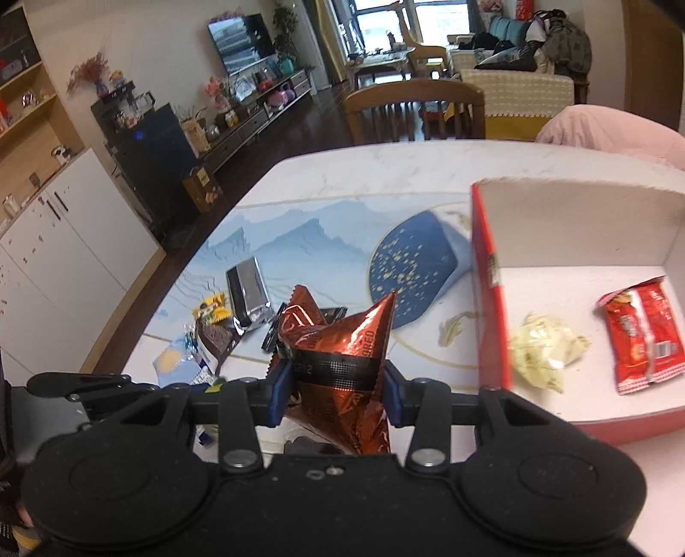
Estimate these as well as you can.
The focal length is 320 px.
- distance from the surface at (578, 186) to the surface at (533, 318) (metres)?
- Somewhere around 0.137 metres.
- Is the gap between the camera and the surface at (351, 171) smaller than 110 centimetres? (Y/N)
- Y.
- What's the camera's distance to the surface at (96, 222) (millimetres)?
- It's about 1503 millimetres away.
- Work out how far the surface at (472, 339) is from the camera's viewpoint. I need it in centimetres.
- The surface at (472, 339) sits about 27.8 centimetres away.
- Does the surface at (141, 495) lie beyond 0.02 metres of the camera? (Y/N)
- Y.
